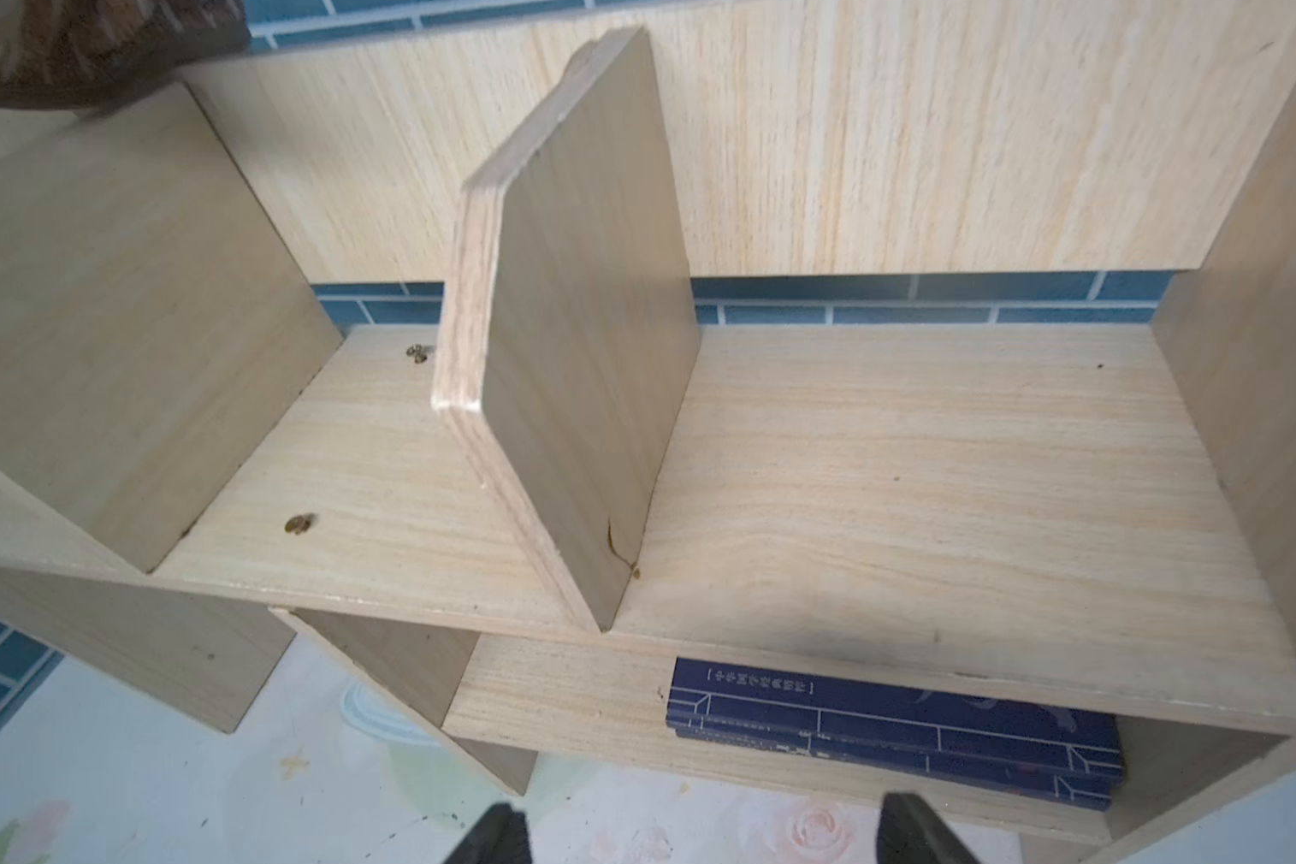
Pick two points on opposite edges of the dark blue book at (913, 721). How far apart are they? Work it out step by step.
Actual span ≈ 19.0 cm
Edges: (670, 689), (1120, 750)
Span in pixels = √((1120 − 670)² + (750 − 689)²) = 454 px
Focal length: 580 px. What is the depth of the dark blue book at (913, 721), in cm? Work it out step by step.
Distance from the camera = focal length × actual span / span in pixels = 580 × 19.0 / 454 = 24.3 cm
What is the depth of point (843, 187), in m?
0.20
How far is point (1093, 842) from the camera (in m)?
0.24
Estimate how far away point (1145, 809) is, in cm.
21.8
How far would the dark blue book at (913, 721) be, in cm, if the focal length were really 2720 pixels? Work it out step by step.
Distance from the camera = focal length × actual span / span in pixels = 2720 × 19.0 / 454 = 113.8 cm
